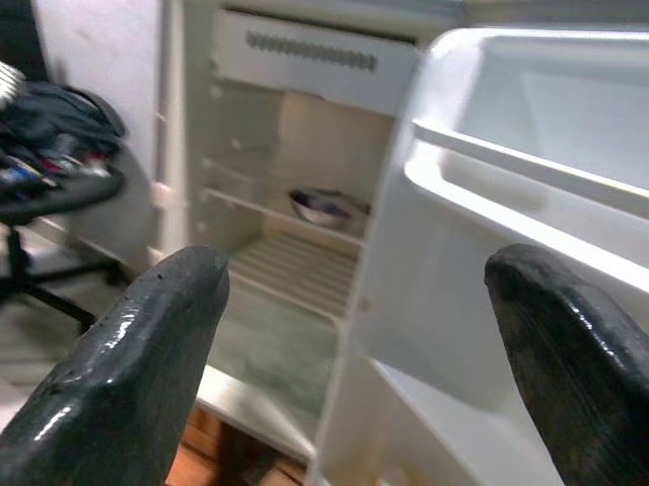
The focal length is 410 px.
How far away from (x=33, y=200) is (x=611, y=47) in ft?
3.73

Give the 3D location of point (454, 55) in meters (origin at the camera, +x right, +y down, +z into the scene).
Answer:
(0.116, -0.158, 0.346)

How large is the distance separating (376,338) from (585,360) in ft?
1.31

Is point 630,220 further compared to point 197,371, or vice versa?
point 630,220

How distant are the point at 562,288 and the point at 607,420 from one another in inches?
0.87

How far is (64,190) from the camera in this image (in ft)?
3.42

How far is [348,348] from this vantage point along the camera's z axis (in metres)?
0.46

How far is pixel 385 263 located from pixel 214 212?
49.9 cm

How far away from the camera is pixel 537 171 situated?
27.5 cm

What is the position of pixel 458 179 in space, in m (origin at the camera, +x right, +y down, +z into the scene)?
(0.118, -0.051, 0.344)

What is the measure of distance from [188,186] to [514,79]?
558mm

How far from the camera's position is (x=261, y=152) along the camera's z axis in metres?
0.90

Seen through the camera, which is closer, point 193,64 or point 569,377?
point 569,377

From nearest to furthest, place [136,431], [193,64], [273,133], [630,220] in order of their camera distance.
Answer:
[136,431] → [630,220] → [193,64] → [273,133]

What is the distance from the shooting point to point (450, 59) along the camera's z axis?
34.5 centimetres

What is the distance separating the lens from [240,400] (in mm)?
841

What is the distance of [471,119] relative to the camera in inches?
14.44

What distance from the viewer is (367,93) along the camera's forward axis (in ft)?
1.91

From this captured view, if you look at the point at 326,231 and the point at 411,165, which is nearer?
the point at 411,165

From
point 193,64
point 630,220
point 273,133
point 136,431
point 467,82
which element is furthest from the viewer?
point 273,133

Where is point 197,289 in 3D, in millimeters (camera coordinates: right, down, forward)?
(-23, 9, 79)

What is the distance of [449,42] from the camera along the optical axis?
341mm

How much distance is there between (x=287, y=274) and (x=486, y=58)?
1.883 feet
